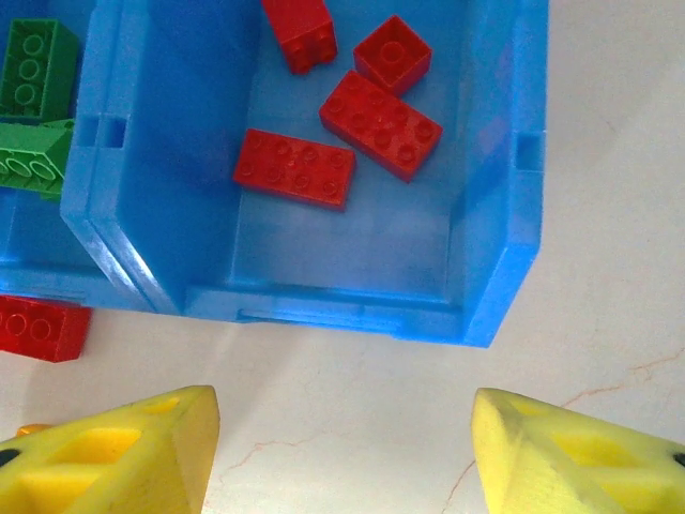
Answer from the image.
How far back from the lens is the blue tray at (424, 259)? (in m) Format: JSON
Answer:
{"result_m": 0.239}
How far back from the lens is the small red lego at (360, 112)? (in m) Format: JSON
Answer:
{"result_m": 0.231}
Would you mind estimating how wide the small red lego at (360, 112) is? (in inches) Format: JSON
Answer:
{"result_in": 1.3}
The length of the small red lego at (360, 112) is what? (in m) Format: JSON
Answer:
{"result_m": 0.062}
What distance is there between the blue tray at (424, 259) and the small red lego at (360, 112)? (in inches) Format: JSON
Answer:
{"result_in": 3.5}
